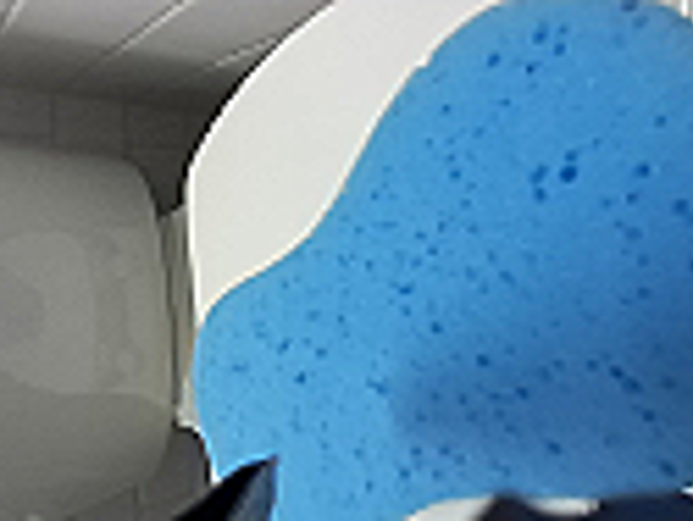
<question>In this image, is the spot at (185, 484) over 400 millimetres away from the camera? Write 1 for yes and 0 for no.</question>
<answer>1</answer>
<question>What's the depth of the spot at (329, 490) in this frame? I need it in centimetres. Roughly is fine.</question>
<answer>17 centimetres or so.</answer>
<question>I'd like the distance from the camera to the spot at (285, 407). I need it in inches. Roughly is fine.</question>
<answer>About 7 inches.</answer>
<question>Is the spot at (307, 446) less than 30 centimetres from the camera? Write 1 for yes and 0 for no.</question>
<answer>1</answer>
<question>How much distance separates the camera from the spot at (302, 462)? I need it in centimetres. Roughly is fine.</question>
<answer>Roughly 18 centimetres.</answer>
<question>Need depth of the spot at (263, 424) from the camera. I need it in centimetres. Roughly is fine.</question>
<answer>20 centimetres from the camera.</answer>
